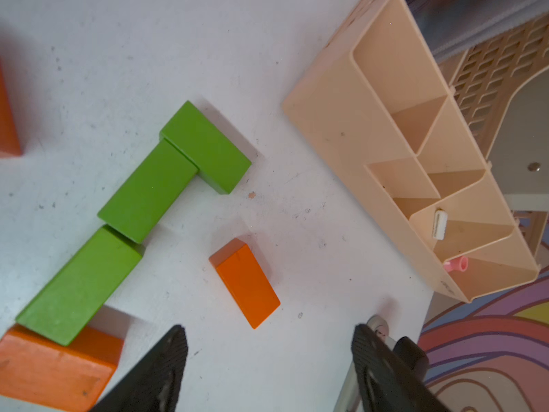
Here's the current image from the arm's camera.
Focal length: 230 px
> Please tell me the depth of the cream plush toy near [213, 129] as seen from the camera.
I don't see the cream plush toy anywhere in the frame.
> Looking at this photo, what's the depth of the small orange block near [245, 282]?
0.181 metres
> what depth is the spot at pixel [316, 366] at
0.250 metres
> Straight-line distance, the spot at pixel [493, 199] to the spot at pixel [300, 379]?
0.258 metres
